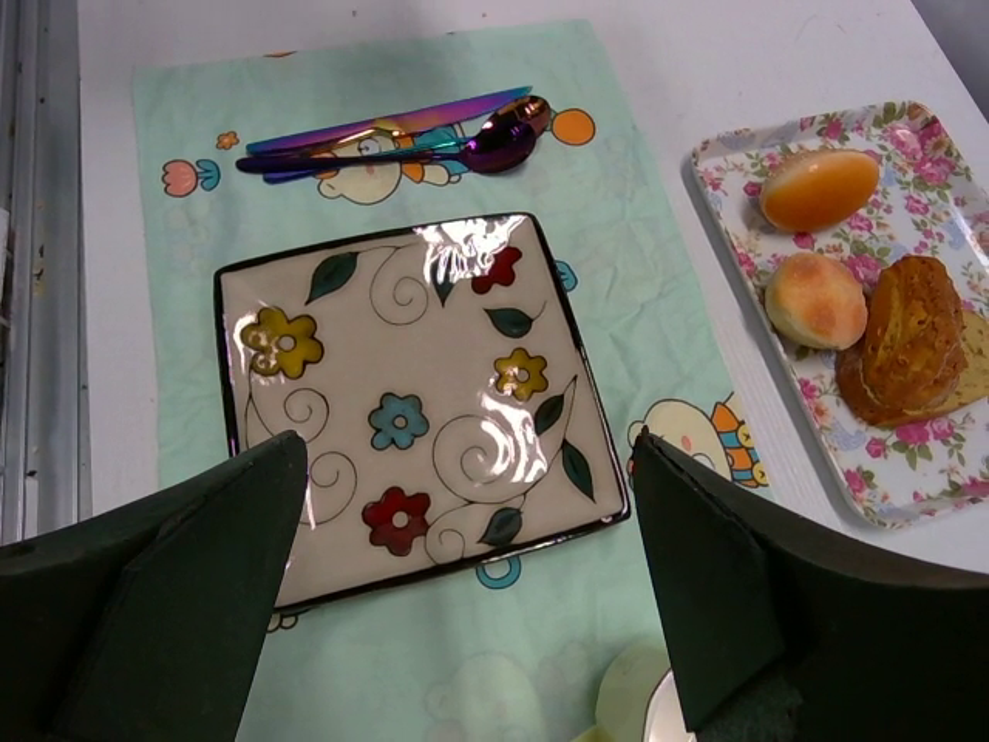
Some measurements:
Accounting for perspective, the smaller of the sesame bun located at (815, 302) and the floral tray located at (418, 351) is the sesame bun.
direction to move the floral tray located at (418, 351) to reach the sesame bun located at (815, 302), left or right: right
